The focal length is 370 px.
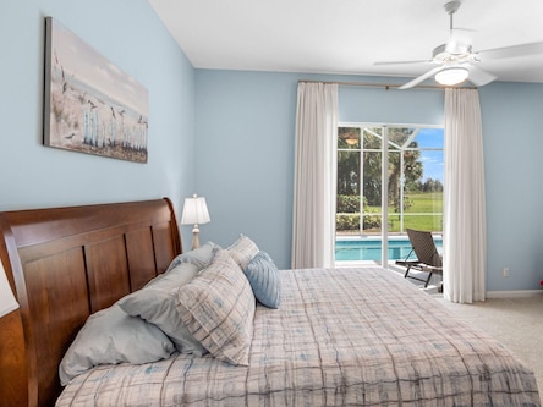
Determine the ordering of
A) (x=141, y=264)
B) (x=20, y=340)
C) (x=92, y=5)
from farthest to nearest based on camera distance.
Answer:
(x=141, y=264)
(x=92, y=5)
(x=20, y=340)

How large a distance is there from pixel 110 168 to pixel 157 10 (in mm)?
1529

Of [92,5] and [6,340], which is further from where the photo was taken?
[92,5]

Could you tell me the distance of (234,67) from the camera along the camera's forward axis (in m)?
4.34

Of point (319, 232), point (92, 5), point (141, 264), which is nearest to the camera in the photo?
point (92, 5)

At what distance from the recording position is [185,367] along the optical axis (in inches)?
59.2

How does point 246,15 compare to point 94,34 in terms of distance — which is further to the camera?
point 246,15

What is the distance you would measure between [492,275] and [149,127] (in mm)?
4379

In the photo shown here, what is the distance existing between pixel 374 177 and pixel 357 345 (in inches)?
130

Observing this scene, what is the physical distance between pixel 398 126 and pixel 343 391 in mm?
3818

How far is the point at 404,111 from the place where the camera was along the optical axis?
4465 mm

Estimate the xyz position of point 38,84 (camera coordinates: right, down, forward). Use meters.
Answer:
(-0.93, -0.49, 1.61)

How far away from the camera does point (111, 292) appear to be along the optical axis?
6.65ft

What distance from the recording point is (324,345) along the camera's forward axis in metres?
1.60

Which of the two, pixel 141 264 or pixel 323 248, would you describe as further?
pixel 323 248

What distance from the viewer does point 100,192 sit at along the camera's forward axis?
218 cm

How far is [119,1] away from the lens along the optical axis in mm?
2362

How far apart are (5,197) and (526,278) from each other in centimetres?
535

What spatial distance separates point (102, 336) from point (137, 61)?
1.87 metres

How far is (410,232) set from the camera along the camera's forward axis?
4648 mm

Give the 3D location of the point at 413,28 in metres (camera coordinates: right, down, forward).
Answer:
(1.27, -1.55, 3.06)

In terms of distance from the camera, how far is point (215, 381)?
141 cm

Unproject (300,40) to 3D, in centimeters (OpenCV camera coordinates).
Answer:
(29, -156, 346)
